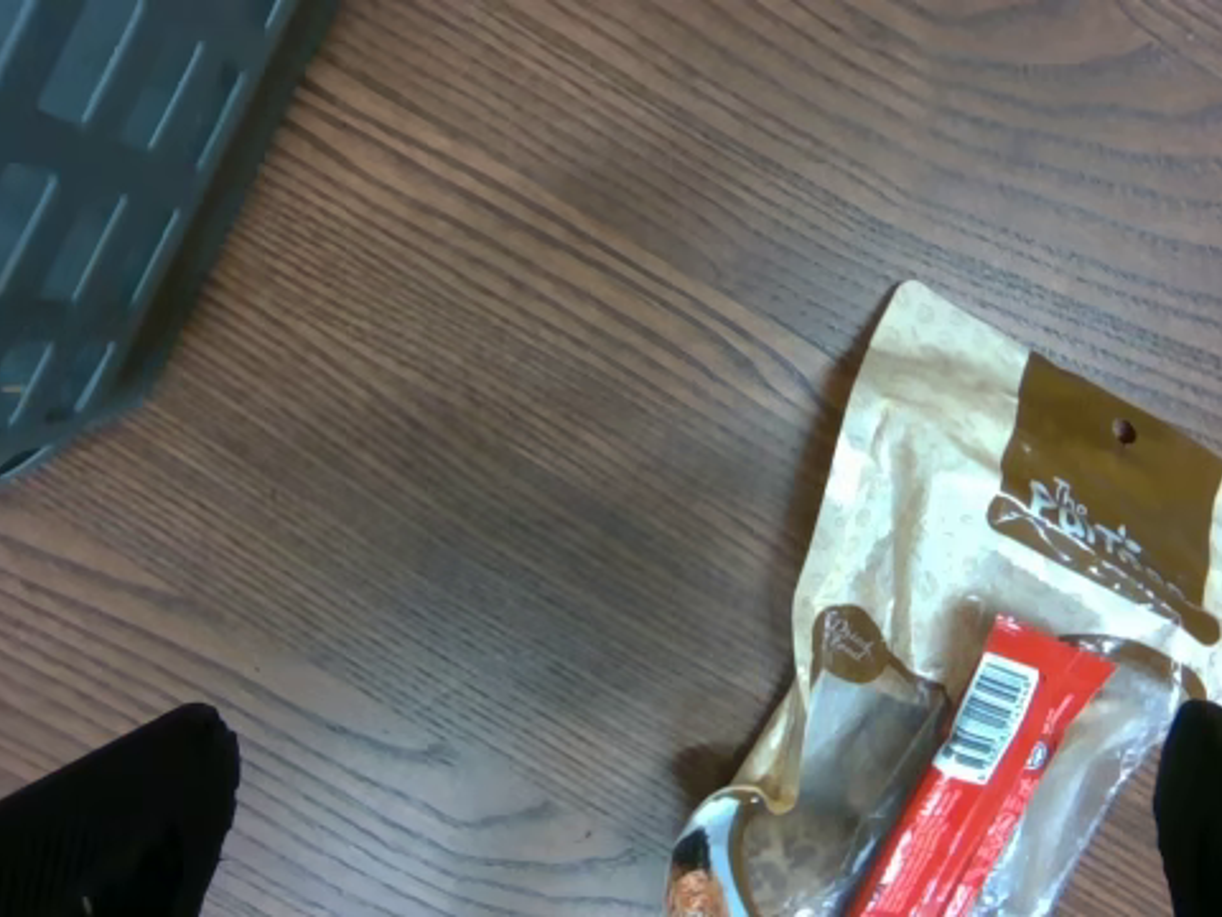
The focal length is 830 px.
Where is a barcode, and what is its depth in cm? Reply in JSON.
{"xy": [1004, 683], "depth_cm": 20.3}
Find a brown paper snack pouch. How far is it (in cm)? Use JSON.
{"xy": [1024, 505], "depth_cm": 21.2}
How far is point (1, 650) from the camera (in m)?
0.259
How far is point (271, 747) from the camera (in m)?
0.260
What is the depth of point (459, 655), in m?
0.255
